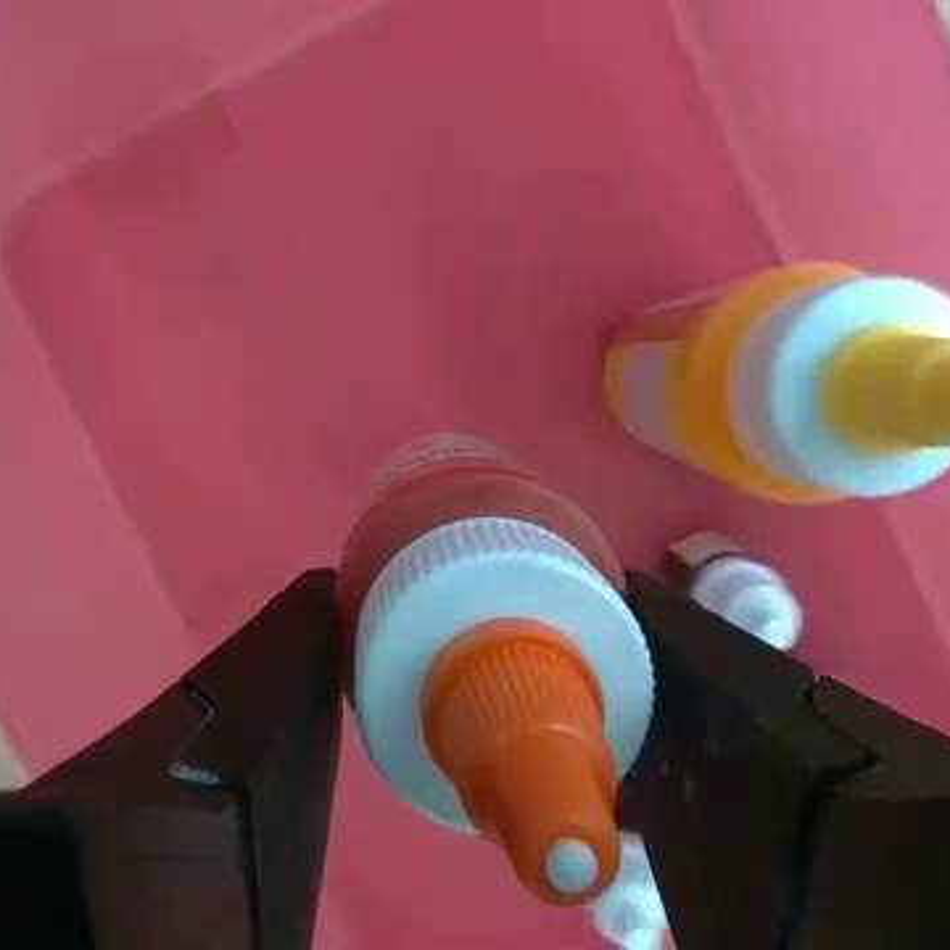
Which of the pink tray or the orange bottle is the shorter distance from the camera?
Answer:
The orange bottle
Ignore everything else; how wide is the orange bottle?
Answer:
38 millimeters
